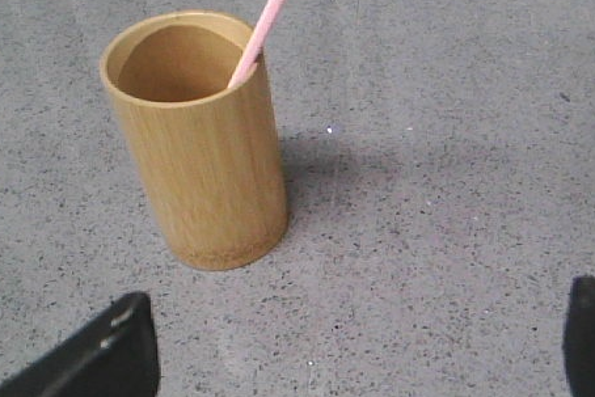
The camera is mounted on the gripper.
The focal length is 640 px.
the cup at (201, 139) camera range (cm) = 30.5
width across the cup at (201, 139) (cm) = 7.3
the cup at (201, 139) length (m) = 0.146
